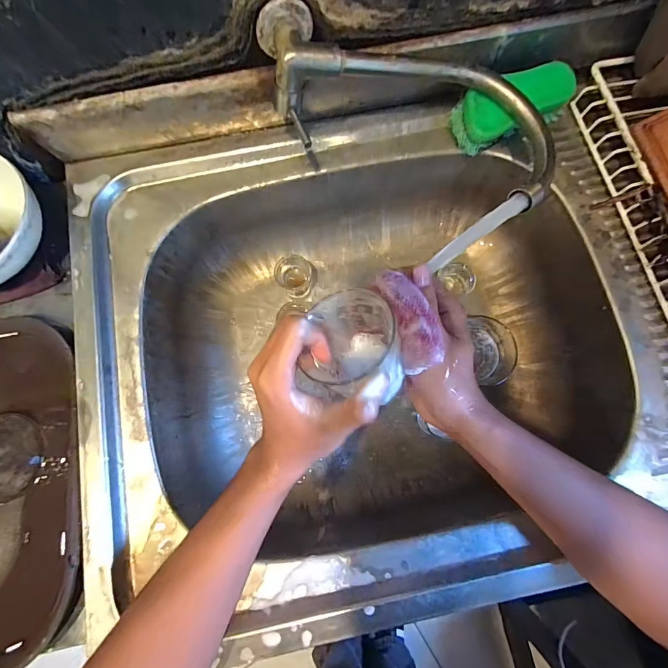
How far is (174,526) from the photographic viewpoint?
12.23 inches

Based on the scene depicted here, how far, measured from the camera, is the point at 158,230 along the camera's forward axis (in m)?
0.369

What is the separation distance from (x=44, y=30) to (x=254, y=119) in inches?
6.72

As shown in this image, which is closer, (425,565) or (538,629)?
(425,565)

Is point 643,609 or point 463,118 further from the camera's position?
point 463,118

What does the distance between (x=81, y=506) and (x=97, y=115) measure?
351mm

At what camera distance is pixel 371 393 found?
22.4 centimetres

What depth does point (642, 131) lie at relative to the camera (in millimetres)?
337

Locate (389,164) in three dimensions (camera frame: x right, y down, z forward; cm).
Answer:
(6.2, -19.0, 38.4)

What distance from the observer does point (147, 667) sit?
0.758 ft

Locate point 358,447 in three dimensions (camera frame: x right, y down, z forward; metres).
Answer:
(0.031, 0.141, 0.438)

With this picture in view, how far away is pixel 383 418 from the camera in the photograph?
447 mm

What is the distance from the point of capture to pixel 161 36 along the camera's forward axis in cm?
27.9

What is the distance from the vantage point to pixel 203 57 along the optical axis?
30.1 centimetres

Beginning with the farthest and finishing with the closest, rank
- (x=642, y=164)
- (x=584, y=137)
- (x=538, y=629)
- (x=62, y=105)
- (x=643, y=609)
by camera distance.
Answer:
(x=538, y=629) > (x=584, y=137) > (x=642, y=164) > (x=62, y=105) > (x=643, y=609)

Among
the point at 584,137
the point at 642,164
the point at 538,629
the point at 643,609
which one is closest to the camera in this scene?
the point at 643,609

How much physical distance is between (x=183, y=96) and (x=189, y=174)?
0.267 feet

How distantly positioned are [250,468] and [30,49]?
0.378 metres

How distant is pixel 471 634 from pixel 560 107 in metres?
1.229

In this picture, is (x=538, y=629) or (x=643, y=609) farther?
(x=538, y=629)

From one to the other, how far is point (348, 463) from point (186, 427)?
196 millimetres

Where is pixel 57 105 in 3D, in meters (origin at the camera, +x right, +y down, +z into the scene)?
(-0.254, -0.210, 0.311)

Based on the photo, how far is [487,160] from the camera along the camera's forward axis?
38.7cm
